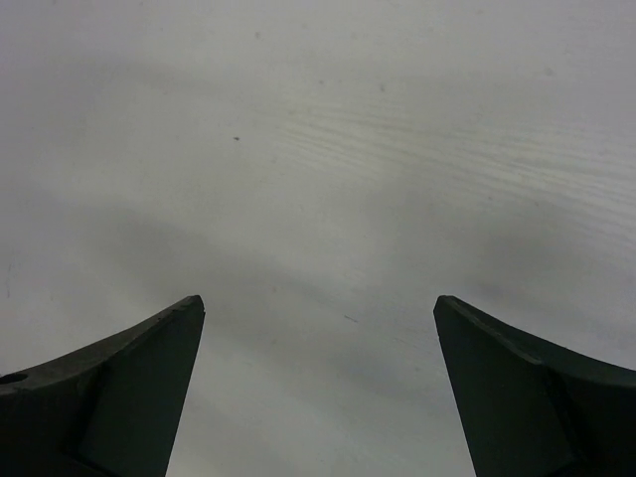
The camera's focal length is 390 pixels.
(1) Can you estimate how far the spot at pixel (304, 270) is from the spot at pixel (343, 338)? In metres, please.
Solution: 0.053 m.
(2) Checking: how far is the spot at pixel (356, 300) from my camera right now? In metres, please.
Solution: 0.256 m.
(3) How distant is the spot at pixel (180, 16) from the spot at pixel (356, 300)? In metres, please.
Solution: 0.264 m.
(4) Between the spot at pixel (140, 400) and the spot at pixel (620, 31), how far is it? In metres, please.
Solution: 0.248 m.
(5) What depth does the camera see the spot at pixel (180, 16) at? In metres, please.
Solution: 0.310 m.
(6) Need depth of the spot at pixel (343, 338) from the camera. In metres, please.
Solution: 0.262 m.
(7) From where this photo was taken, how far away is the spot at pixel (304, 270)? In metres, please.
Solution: 0.273 m.
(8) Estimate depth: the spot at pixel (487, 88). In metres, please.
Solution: 0.211 m.
